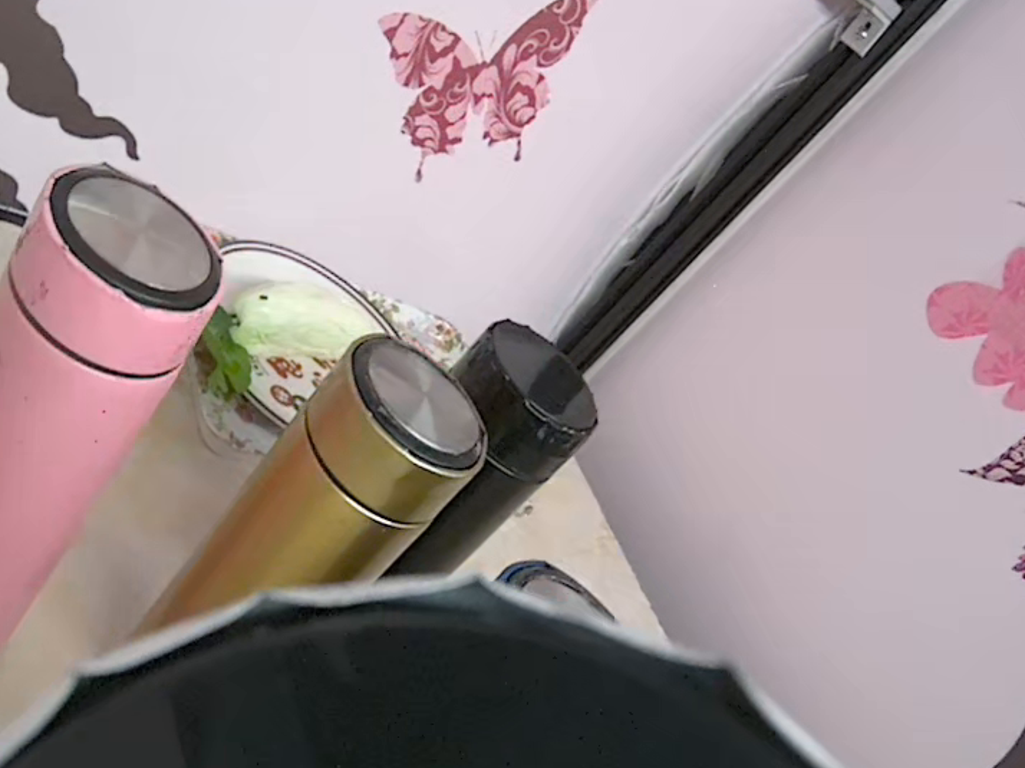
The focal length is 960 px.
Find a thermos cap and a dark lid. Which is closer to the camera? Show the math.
Thermos cap: at (395, 425), depth ~ 32.9 cm
Dark lid: at (520, 378), depth ~ 40.1 cm
Comparison: 32.9 < 40.1
Closer to the camera: thermos cap
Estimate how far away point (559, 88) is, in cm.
77.5
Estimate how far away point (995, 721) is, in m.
0.69
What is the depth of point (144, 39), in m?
0.62
